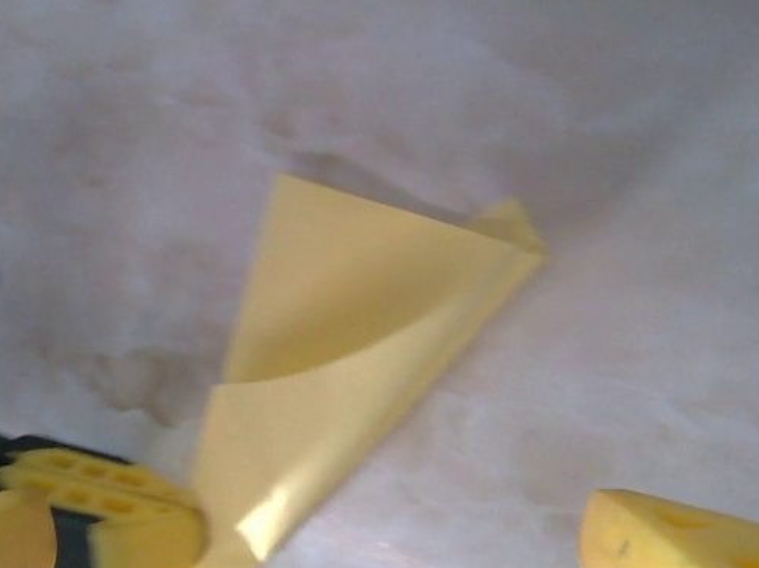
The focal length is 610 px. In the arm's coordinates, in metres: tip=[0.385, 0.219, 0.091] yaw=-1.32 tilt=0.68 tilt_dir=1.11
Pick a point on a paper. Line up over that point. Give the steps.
Paper: pixel (367, 293)
Going straight down, the gripper lands at: (475, 416)
Error right in the image: about -0.031 m
Error up in the image: about 0.032 m
Image right, in the arm's axes = (cos(yaw), sin(yaw)) = (cos(-1.32), sin(-1.32)) = (0.248, -0.969)
Image up, in the arm's axes = (-sin(yaw), cos(yaw)) = (0.969, 0.248)
Move = error right * image right + error up * image up = -0.031 * (0.248, -0.969) + 0.032 * (0.969, 0.248) = (0.023, 0.038) m
Goal = tip + move = (0.385, 0.219) + (0.023, 0.038) = (0.408, 0.257) m
Length of the move = sqrt(0.023^2 + 0.038^2) = 0.044 m
Already lined up (within 0.02 m)? 0.044 >= 0.02, so no
